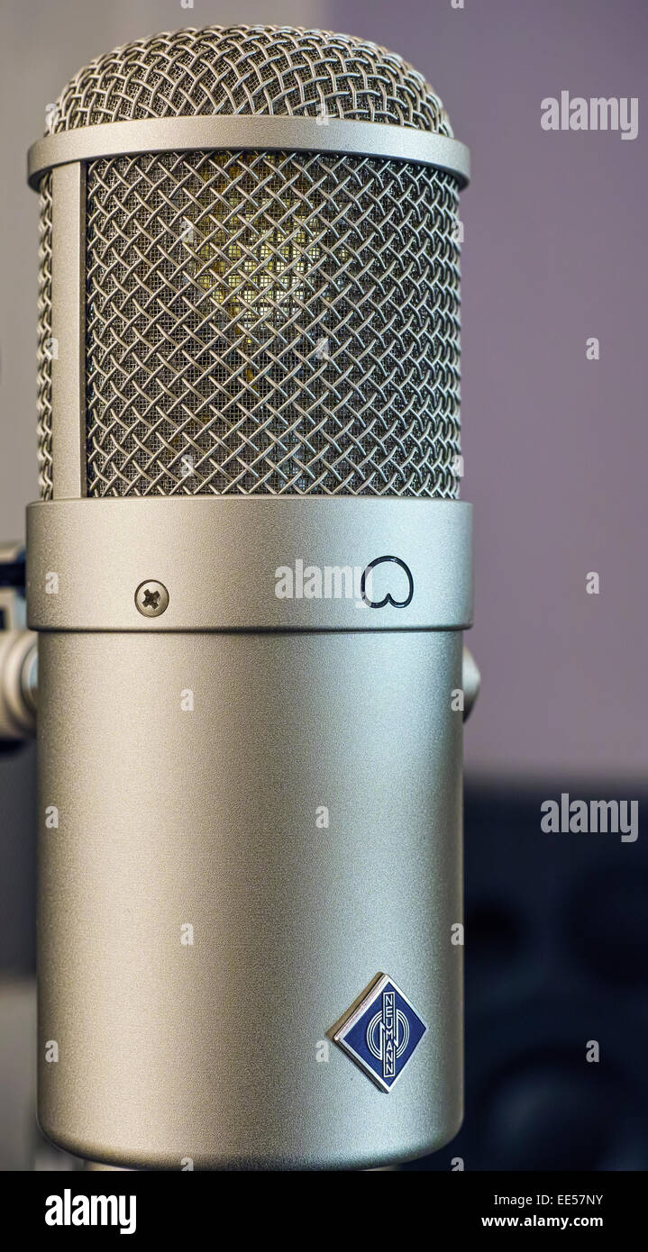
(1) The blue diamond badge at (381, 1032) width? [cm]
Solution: 1.6 cm
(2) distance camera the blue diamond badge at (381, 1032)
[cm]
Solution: 27.8 cm
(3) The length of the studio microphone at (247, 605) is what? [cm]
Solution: 15.9 cm
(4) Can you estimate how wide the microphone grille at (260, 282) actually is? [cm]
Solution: 5.9 cm
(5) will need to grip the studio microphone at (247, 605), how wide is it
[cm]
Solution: 6.1 cm
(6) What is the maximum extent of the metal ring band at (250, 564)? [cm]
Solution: 6.2 cm
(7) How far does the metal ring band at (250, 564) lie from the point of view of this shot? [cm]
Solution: 27.7 cm
